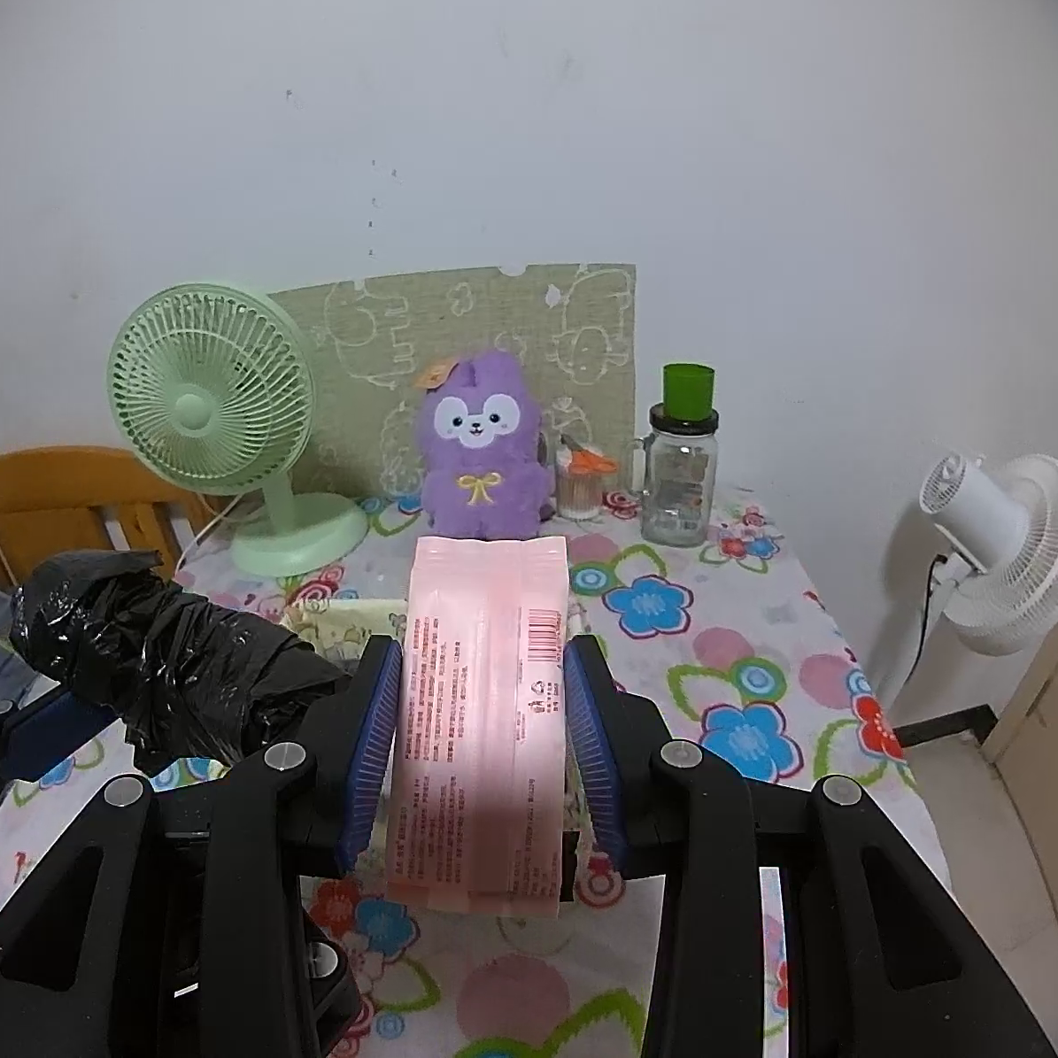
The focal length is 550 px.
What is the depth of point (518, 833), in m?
0.101
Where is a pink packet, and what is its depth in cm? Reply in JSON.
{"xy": [477, 772], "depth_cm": 10.8}
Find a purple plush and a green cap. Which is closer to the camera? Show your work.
Purple plush: pixel (477, 424), depth ≈ 57.2 cm
Green cap: pixel (689, 384), depth ≈ 48.3 cm
Comparison: 48.3 < 57.2
Closer: green cap
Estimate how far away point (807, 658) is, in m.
0.390
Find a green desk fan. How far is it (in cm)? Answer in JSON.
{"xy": [207, 368], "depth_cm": 42.1}
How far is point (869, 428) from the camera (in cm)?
61.0
